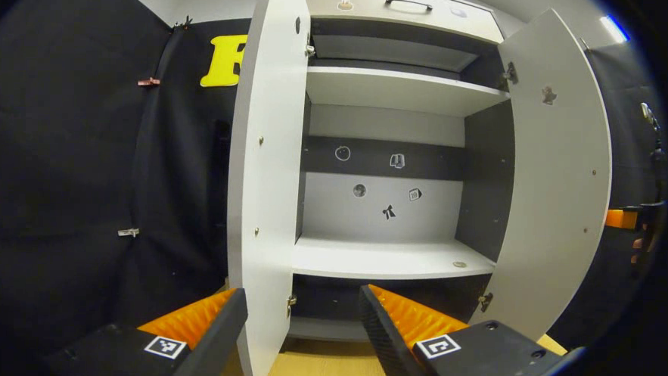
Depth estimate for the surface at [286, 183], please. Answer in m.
Close to 0.35 m.

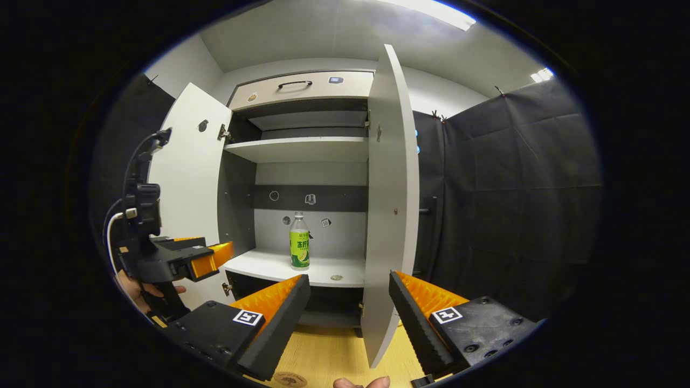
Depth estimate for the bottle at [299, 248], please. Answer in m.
Close to 0.52 m.

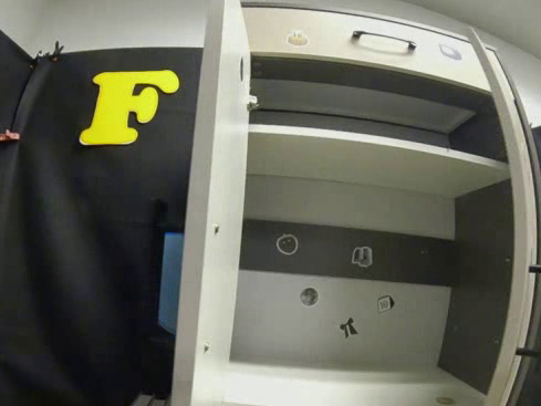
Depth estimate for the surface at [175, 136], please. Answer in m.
Close to 1.07 m.

